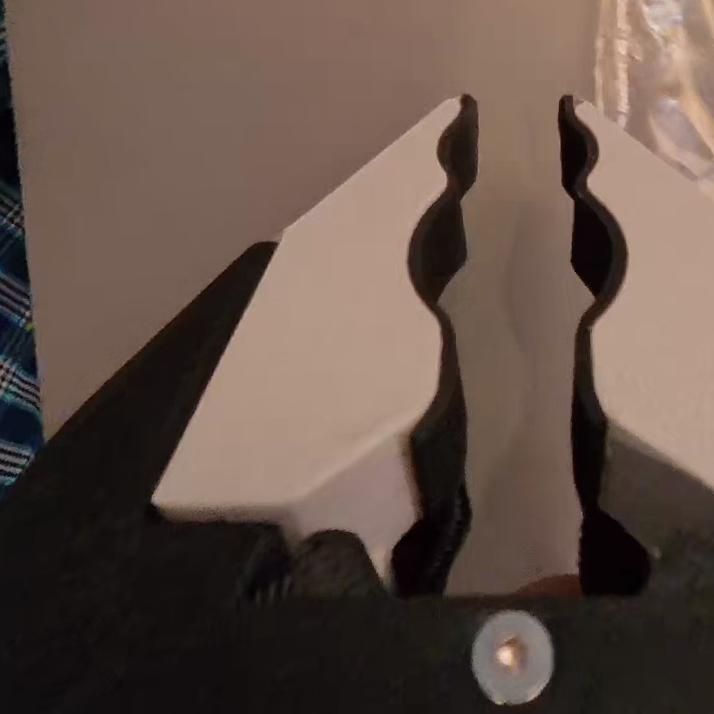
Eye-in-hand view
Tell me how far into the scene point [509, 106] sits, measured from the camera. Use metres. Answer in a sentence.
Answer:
In this image, the depth of point [509, 106] is roughly 0.17 metres.
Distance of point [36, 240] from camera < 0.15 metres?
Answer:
No
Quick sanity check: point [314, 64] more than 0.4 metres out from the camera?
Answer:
No
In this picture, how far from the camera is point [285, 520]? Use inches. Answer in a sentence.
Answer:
Seen from the camera, point [285, 520] lies at a depth of 3 inches.
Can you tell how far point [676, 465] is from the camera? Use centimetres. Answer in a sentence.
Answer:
The estimated depth of point [676, 465] from the camera is 7 centimetres.
